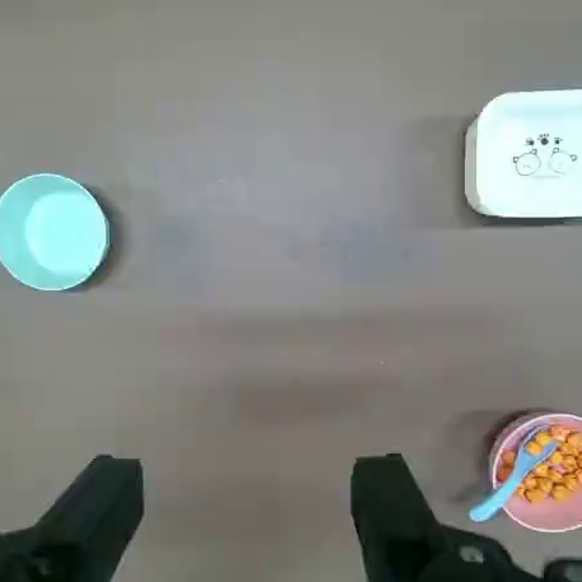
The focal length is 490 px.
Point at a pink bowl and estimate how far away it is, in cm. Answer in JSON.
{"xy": [557, 515], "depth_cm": 54.8}
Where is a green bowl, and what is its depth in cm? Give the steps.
Location: (51, 231)
Opposite edges: (50, 173), (50, 291)
Size in the image = 291 - 173 = 118 px
Actual size: about 12.2 cm
Distance = focal length * actual size / size in the image = 490 * 12.2 / 118 = 50.7 cm
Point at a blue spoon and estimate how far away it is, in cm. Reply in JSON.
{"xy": [515, 479], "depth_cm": 53.7}
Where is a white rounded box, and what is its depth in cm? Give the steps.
Location: (576, 153)
Opposite edges: (572, 89), (574, 218)
Size in the image = sqrt((574 - 572)^2 + (218 - 89)^2) = 129 px
Actual size: about 12.1 cm
Distance = focal length * actual size / size in the image = 490 * 12.1 / 129 = 46.0 cm
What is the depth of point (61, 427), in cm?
58.1
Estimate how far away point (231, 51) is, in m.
0.523
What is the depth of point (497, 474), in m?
0.558
